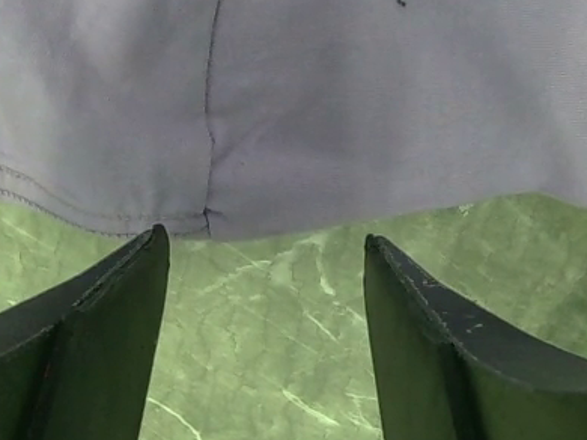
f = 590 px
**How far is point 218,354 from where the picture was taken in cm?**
Depth: 21cm.

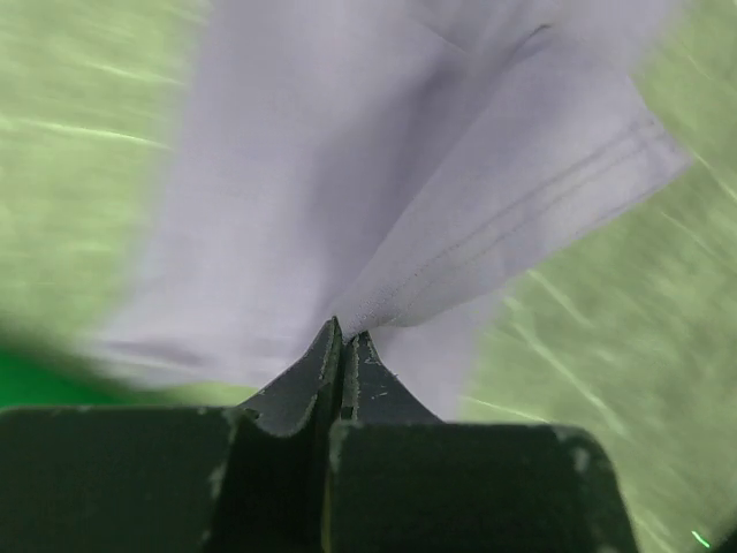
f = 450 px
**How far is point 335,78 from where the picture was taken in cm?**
Depth: 23cm.

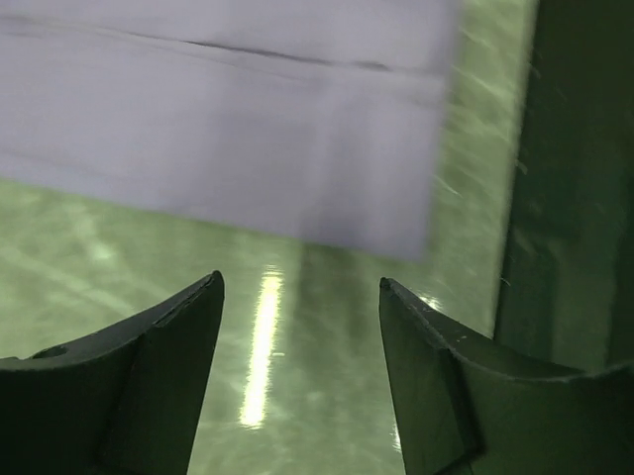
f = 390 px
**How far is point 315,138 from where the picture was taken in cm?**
Depth: 26cm.

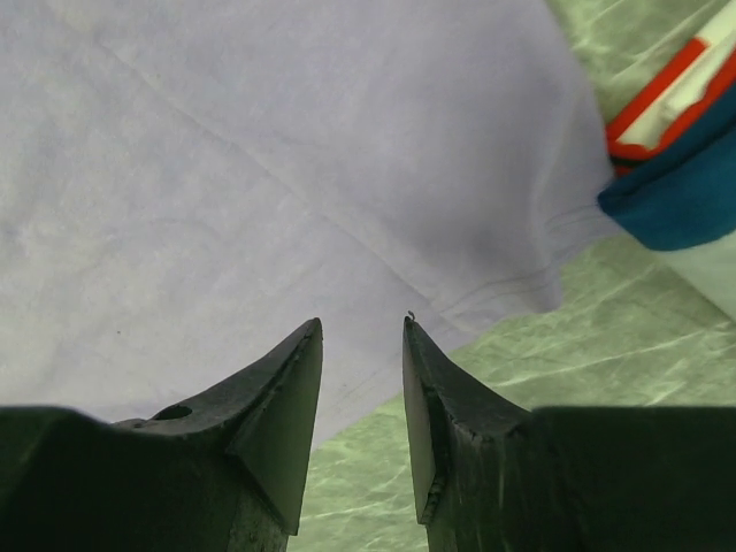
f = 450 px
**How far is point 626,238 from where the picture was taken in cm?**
Depth: 22cm.

